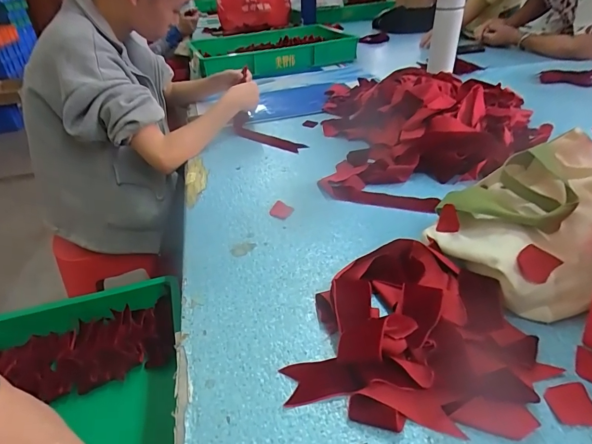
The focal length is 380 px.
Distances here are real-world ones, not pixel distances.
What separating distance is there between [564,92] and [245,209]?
3.024 ft

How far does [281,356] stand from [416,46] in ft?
4.771

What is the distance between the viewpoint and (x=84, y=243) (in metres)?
0.861

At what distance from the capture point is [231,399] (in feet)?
1.109

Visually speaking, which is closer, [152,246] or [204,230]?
[204,230]

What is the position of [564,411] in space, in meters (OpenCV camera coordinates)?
(0.215, 0.153, 0.327)

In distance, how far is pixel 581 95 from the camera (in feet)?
3.336

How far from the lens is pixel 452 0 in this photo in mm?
921

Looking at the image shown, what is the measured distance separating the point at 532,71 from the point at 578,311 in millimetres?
931

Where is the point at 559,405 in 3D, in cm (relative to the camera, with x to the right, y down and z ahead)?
(21.5, 15.0, 33.2)

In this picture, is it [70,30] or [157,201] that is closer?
[70,30]

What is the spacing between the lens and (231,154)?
0.773 meters

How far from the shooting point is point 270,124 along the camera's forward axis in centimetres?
91.0

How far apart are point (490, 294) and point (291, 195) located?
33.0cm

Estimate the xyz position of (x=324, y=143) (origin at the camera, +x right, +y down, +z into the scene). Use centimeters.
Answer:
(5.7, -16.2, 80.1)

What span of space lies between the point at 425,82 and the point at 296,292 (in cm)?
52.0

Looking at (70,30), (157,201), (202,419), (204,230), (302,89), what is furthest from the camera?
(302,89)

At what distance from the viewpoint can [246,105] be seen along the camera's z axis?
0.850 meters

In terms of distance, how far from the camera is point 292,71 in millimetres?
1298

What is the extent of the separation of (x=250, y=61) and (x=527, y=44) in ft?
2.957

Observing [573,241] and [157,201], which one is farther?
[157,201]

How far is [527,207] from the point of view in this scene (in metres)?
0.462

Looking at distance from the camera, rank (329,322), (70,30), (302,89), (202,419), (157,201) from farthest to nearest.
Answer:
1. (302,89)
2. (157,201)
3. (70,30)
4. (329,322)
5. (202,419)
